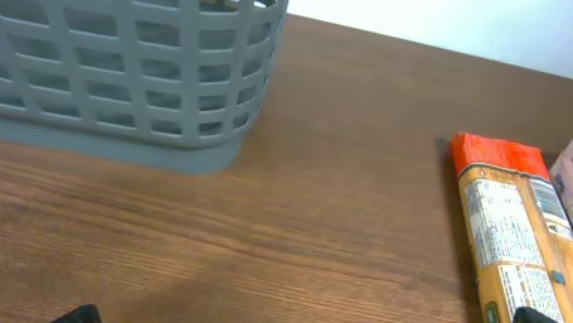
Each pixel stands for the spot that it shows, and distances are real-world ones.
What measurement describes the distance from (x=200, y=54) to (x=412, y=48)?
41.8cm

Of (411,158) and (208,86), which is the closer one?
(208,86)

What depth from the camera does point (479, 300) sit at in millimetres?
273

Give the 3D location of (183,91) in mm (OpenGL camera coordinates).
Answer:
(-62, 42, -251)

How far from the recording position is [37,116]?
28.3 centimetres

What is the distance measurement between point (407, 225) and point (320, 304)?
0.10 meters

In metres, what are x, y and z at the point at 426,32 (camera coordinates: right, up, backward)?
(0.200, 0.184, -0.578)

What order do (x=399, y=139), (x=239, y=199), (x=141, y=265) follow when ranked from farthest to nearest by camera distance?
(x=399, y=139) > (x=239, y=199) > (x=141, y=265)

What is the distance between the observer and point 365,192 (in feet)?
1.11

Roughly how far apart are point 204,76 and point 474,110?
0.35 m

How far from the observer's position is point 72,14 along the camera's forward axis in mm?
226

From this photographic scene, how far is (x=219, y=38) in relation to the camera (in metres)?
0.24

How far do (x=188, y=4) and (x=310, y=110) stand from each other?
0.723 ft

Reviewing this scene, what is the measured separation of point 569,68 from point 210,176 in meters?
0.55

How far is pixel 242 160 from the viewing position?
13.58 inches

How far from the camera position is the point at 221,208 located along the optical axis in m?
0.30

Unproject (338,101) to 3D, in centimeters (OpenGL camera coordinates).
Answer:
(5.5, 6.3, -43.5)

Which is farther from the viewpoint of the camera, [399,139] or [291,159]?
[399,139]

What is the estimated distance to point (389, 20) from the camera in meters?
0.58

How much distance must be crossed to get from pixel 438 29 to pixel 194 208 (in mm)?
450

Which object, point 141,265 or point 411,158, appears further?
point 411,158

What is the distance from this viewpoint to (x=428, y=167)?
37.6 centimetres

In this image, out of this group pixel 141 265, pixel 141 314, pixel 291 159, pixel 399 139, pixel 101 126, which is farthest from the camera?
pixel 399 139
